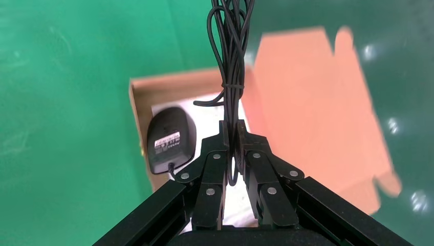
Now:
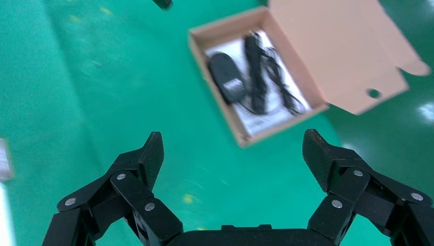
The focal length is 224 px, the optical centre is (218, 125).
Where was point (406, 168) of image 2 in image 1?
out of view
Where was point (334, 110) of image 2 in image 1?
hidden
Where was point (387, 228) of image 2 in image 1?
on the gripper
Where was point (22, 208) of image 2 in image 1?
out of view
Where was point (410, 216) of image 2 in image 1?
on the gripper
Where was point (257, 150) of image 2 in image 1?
out of view
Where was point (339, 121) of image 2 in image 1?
hidden
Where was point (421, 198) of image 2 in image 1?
on the gripper
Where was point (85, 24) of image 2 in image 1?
out of view
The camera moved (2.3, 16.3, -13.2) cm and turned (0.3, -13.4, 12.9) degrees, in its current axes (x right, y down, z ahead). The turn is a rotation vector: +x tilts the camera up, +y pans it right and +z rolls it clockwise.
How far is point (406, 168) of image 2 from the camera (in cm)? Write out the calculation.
Same point in image 1: out of view, so can't triangulate
Estimated depth: about 43.7 cm
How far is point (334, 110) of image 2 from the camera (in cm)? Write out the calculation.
Same point in image 1: hidden, so can't triangulate
Estimated depth: about 44.4 cm
